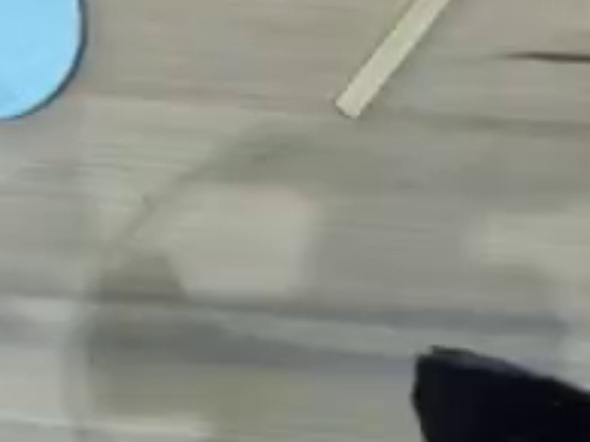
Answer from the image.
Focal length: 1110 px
(1) Taking 100 centimeters as the threshold, is the fork at (431,1) beyond it from the camera?
A. No
B. Yes
Solution: A
(2) From where this photo was taken, how far away is the surface at (291,22)?
A. 48.1 centimeters
B. 82.2 centimeters
Solution: A
(3) Measure the surface at (367,292) to the surface at (291,22), straight line.
A. 4.9 centimeters
B. 3.2 centimeters
C. 7.7 centimeters
D. 12.0 centimeters
Solution: D
(4) Determine the distance from the surface at (307,180) to the fork at (431,1).
A. 6.0 centimeters
B. 9.1 centimeters
Solution: B
(5) What distance is the surface at (307,180) from the camera at?
A. 32.0 centimeters
B. 48.4 centimeters
Solution: B
